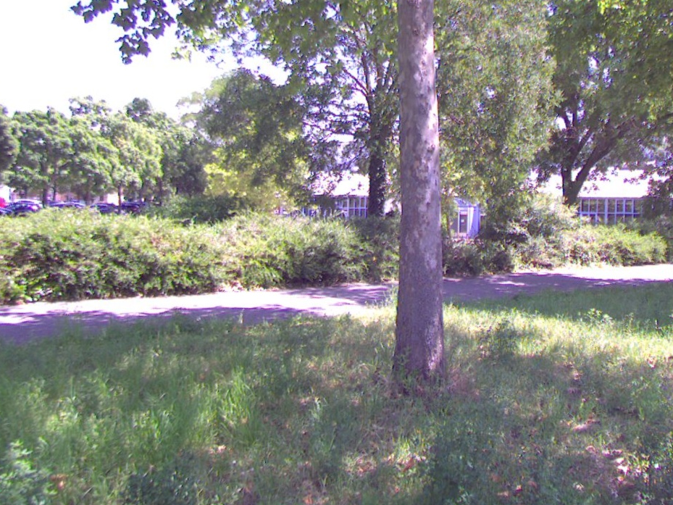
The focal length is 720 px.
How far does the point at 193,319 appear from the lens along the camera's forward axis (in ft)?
30.8

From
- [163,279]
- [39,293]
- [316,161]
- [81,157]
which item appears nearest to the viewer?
[39,293]

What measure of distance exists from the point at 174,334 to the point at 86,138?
5184 centimetres

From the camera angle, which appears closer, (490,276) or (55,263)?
(55,263)

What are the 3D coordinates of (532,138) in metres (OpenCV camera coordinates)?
(5.08, -2.84, 18.21)

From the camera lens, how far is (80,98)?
6423 cm

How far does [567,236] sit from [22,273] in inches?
652

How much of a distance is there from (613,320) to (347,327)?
10.6ft

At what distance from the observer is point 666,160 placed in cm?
4213

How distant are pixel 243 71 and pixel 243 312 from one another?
1447cm

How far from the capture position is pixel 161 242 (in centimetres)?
1256

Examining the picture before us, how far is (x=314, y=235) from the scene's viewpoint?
47.0 ft

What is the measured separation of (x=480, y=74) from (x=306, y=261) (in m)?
5.73

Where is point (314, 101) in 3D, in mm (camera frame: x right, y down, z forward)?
(-502, -3440, 16904)

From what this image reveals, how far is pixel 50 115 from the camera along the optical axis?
5425cm

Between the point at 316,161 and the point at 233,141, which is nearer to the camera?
the point at 316,161

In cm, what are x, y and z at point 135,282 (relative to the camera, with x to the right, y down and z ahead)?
(-326, 46, 1194)

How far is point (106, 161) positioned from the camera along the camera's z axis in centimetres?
5687

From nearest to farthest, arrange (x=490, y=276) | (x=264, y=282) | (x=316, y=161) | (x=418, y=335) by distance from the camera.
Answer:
(x=418, y=335)
(x=264, y=282)
(x=490, y=276)
(x=316, y=161)

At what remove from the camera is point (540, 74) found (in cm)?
1932

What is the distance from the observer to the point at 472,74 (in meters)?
15.4

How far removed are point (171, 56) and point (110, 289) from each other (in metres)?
3.86
